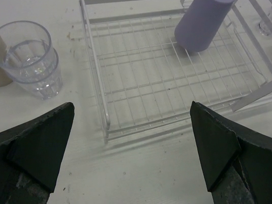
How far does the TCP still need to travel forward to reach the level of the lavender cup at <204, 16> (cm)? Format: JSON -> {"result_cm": 25.3}
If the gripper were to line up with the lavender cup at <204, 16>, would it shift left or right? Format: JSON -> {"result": "right"}
